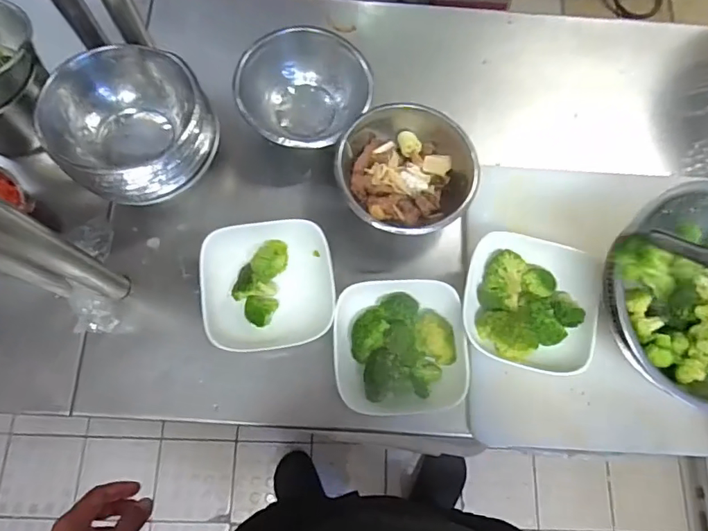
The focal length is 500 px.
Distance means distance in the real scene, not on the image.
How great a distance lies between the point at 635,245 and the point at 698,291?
0.20 m

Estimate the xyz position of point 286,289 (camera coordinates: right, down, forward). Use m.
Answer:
(-0.081, 0.029, 0.601)

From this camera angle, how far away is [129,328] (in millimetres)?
583

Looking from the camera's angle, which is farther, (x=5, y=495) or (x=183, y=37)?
(x=5, y=495)

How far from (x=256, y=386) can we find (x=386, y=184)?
296 mm

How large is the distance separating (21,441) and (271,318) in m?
1.07

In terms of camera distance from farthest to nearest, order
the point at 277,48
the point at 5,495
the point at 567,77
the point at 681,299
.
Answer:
the point at 5,495
the point at 567,77
the point at 277,48
the point at 681,299

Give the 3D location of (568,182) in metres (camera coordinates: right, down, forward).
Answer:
(0.258, -0.100, 0.598)

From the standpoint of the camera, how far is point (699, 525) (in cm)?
127.3

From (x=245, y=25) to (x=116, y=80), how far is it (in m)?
0.27

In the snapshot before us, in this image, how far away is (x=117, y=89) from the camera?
1.814ft

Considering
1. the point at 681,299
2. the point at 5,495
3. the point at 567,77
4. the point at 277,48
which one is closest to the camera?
the point at 681,299

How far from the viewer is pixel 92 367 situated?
583mm

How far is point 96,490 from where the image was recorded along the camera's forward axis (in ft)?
1.73

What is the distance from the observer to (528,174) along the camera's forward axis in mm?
615

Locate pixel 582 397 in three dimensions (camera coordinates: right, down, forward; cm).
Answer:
(26.2, 15.2, 57.0)

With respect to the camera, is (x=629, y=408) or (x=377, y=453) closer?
(x=629, y=408)

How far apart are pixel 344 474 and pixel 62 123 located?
1.08m

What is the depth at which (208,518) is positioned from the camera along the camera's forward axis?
1.26 m

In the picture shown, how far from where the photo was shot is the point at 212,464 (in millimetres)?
1302

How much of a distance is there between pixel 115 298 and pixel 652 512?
1413mm

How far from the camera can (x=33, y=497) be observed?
123.7 cm

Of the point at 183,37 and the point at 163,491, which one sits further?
the point at 163,491
